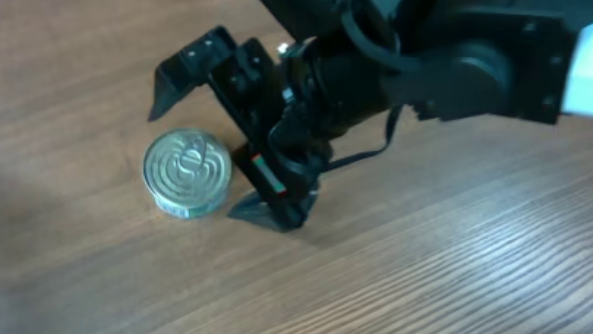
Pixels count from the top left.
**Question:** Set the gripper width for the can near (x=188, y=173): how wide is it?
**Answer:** 7.3 cm

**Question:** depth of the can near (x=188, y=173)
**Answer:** 41.1 cm

